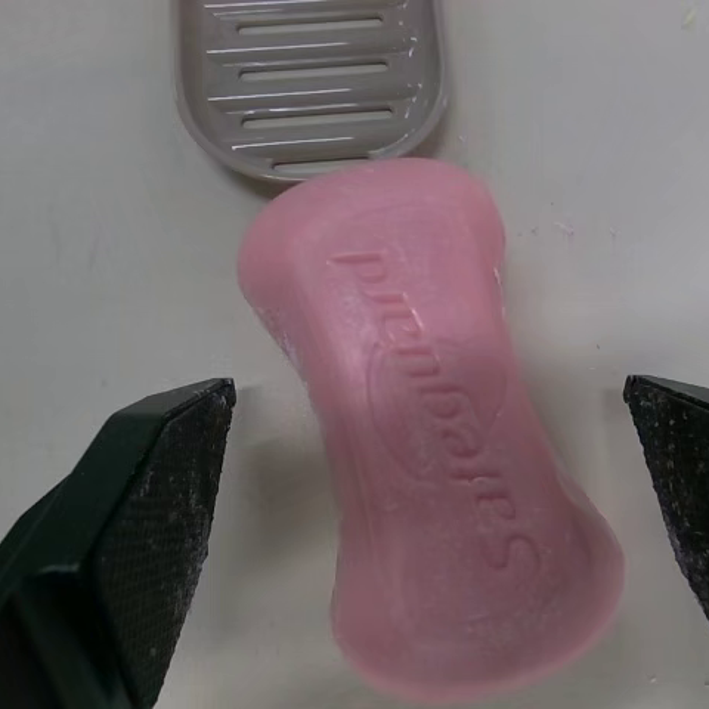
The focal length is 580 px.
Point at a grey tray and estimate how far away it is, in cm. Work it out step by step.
Pixel: (296, 89)
Edges: (177, 90), (445, 90)
Span in pixels = 445 - 177 = 268 px
Real span: about 6.2 cm
Depth = focal length * real span / span in pixels = 580 * 6.2 / 268 = 13.4 cm
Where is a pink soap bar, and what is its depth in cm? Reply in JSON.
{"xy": [480, 564], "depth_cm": 8.3}
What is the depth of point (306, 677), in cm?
10.0
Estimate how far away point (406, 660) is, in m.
0.080
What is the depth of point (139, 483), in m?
0.064
